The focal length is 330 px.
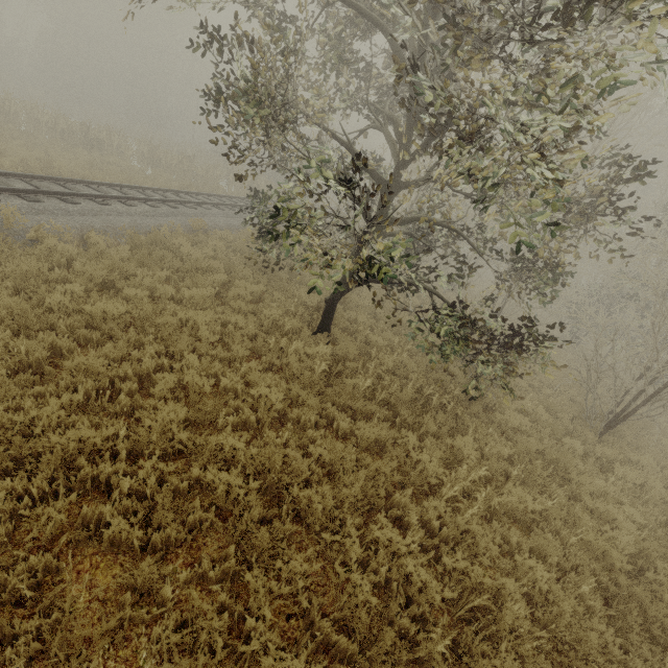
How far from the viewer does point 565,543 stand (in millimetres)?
5516

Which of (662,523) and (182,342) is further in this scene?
(662,523)

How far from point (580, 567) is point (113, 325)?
351 inches

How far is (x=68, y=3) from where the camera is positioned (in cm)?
3319

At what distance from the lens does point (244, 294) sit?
29.9ft

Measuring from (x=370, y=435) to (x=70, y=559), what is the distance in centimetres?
419

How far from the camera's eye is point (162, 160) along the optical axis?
2383 centimetres

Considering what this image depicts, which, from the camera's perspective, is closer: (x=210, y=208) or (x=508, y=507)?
(x=508, y=507)

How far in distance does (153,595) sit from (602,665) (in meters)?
5.25

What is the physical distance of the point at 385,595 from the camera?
13.2ft

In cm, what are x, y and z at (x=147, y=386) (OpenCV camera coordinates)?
(-317, 90, 568)

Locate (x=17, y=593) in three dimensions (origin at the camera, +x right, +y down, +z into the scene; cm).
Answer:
(-283, 232, 299)

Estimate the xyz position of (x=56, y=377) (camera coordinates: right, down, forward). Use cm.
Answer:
(-438, 68, 528)

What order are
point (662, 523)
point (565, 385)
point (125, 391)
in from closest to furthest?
point (125, 391) → point (662, 523) → point (565, 385)

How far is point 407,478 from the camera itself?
5.65m

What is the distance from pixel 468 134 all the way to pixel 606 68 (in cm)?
129

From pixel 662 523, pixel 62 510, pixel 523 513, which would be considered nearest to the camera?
pixel 62 510

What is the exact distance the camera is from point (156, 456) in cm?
425

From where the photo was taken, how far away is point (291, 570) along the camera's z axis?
3658 millimetres

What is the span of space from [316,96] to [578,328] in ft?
53.3

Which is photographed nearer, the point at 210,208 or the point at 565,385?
the point at 565,385

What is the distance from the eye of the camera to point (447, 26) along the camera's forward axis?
12.7 feet
